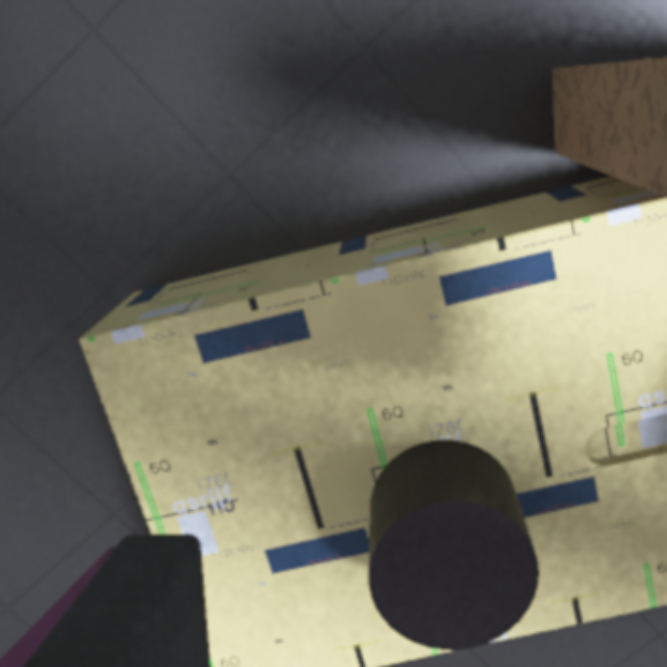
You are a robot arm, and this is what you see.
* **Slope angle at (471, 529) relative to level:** 0 degrees
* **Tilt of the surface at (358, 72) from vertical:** 90 degrees
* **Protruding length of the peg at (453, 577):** 31 mm
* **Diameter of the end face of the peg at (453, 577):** 37 mm
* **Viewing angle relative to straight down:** 17 degrees
